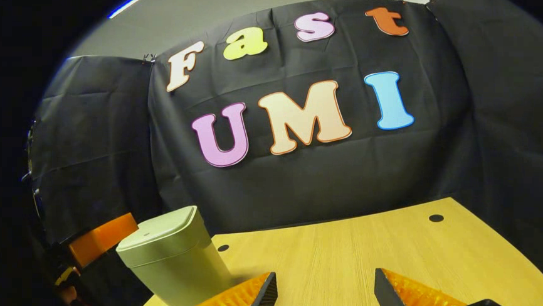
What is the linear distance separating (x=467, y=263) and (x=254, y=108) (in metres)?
0.997

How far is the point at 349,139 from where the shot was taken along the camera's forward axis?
0.795 m

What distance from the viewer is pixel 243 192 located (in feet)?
3.085

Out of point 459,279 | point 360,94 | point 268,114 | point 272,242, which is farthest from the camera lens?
point 268,114

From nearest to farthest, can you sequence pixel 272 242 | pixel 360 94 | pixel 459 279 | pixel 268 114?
pixel 459 279, pixel 272 242, pixel 360 94, pixel 268 114

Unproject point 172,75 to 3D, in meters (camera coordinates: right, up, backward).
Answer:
(-0.593, 0.544, -1.030)

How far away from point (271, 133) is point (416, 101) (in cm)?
64.5

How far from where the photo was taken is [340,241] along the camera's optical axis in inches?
22.12

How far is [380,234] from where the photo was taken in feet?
1.733

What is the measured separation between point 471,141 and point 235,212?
1.201 meters

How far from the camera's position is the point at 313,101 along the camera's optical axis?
84.6 centimetres

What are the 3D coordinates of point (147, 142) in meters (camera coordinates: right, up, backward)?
(-0.761, 0.128, -1.100)

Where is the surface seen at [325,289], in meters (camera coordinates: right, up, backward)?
(0.111, -0.347, -0.359)

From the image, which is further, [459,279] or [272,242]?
[272,242]

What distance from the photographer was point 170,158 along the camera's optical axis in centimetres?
104.3

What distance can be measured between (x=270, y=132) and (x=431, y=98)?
2.406 feet

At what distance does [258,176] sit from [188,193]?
0.416 m

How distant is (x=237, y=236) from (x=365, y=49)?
111.2cm

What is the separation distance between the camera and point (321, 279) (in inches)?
15.98

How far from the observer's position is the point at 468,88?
0.614 meters

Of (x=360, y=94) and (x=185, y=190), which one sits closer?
(x=360, y=94)

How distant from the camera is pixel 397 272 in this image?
33.4 cm

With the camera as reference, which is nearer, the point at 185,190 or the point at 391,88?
the point at 391,88
